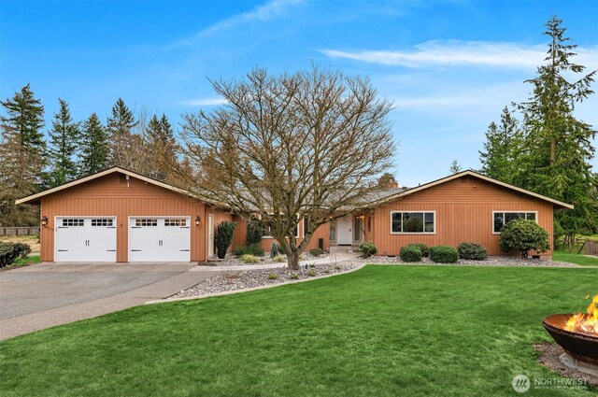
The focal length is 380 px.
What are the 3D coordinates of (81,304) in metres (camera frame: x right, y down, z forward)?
(-4.86, 2.38, 8.45)

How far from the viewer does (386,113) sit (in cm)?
1316

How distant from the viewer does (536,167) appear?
2872 cm

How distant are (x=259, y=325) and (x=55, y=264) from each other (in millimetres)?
13537

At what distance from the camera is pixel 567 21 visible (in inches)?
1067

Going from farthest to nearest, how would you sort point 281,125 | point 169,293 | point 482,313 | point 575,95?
point 575,95
point 281,125
point 169,293
point 482,313

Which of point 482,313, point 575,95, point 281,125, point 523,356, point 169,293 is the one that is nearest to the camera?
point 523,356

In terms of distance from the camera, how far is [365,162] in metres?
13.2

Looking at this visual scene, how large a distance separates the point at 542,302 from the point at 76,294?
1122 cm

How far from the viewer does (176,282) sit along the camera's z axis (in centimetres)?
1153

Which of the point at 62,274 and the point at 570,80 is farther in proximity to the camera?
the point at 570,80

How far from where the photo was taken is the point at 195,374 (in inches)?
178

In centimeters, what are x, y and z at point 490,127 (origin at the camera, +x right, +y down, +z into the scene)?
(2231, -829, 4416)

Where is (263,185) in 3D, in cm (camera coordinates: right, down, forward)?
(-116, -43, 1251)

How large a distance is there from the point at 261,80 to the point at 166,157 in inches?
157

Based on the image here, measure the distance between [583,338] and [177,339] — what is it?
5406 millimetres

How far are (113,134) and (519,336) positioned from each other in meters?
45.1

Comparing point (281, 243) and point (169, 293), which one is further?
point (281, 243)

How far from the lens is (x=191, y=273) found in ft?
44.7

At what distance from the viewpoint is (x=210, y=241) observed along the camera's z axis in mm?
18547

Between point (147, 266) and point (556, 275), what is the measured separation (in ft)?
49.7

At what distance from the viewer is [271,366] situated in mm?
4754

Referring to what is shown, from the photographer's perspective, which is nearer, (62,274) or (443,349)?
(443,349)
